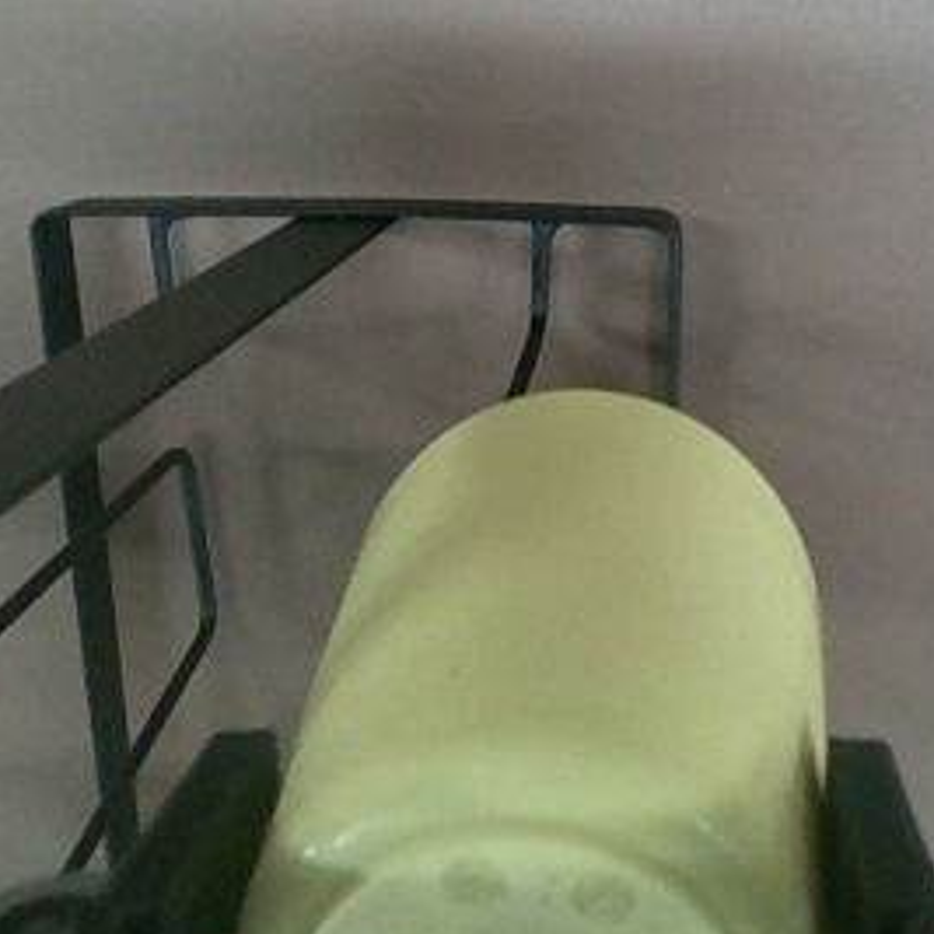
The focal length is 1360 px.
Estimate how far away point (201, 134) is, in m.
0.274
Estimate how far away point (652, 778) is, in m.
0.124
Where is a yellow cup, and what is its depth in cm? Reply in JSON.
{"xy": [536, 900], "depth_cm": 12.2}
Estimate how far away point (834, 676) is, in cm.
29.2
